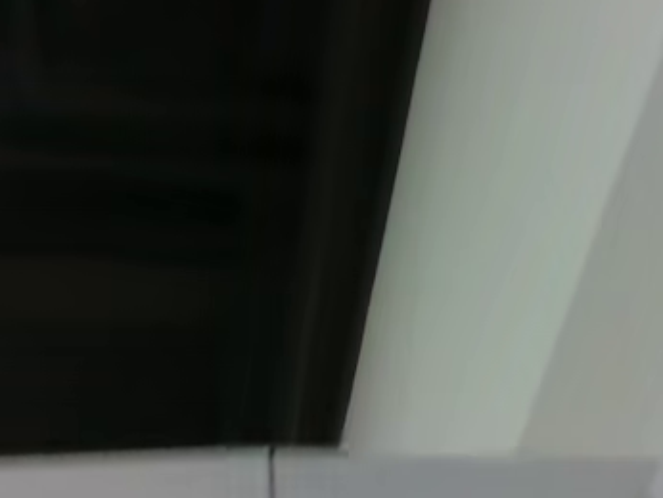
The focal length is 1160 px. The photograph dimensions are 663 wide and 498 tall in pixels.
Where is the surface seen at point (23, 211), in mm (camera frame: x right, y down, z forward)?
(-1120, -135, 4282)

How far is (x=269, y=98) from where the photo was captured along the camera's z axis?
162.01 inches

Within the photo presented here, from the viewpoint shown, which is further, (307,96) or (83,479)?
(307,96)

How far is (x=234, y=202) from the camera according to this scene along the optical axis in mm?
4316

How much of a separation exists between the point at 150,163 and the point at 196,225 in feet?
0.993

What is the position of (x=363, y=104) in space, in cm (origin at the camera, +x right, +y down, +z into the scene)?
(7.6, -34.7, 278.8)

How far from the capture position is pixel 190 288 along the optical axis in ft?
14.813

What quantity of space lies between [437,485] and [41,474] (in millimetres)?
352

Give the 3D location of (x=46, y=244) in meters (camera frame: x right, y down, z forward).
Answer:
(-1.059, -0.017, 4.366)

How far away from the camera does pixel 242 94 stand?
4.100 metres

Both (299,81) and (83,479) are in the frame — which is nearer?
(83,479)

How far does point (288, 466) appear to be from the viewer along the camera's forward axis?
1046 mm

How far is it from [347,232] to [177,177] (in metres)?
1.356

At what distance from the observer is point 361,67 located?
8.940ft

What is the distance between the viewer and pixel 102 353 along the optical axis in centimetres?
466.7

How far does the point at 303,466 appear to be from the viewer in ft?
3.436

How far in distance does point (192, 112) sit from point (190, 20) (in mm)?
336

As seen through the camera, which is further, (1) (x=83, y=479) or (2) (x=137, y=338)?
(2) (x=137, y=338)

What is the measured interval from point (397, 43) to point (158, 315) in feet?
7.256

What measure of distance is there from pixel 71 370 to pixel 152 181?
95.4 cm

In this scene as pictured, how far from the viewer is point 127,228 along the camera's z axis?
4.349 metres
